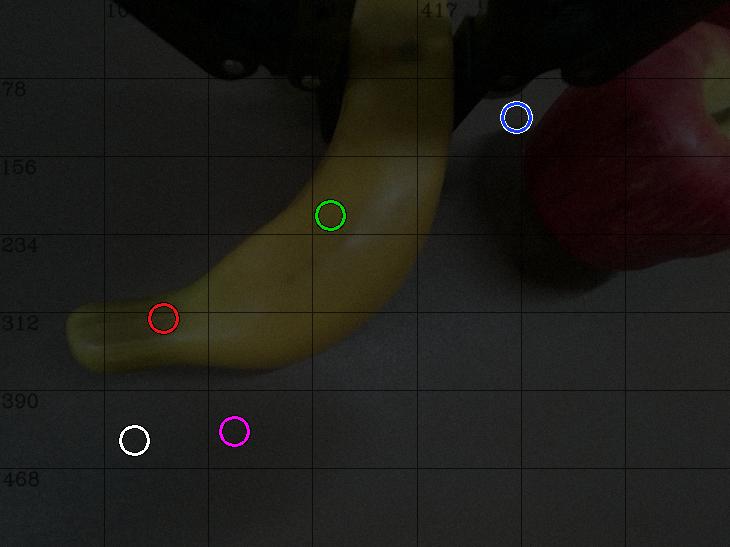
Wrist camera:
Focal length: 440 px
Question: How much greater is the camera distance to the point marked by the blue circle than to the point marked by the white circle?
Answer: 62 mm more distance.

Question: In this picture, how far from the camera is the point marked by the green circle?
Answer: I'd say 110 mm.

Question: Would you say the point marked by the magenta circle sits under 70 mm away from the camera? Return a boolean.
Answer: false

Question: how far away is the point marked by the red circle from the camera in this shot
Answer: Roughly 106 mm.

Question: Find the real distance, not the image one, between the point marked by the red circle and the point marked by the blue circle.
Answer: About 149 mm apart.

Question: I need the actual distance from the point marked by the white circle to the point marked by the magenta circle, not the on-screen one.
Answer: Looks like 25 mm.

